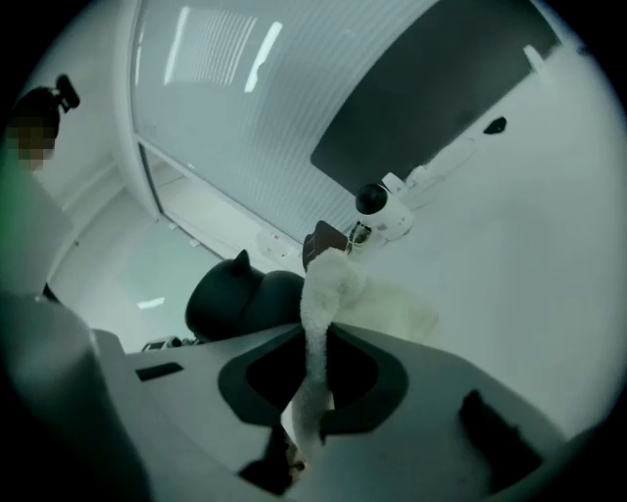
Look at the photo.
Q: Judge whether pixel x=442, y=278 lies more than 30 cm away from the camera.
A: nope
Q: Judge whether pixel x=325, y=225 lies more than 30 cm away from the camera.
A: yep
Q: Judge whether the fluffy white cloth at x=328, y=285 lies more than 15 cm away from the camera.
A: nope
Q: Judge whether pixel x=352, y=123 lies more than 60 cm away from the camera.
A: nope
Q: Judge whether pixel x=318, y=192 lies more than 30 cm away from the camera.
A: yep
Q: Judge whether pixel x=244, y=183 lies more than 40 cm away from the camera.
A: yep
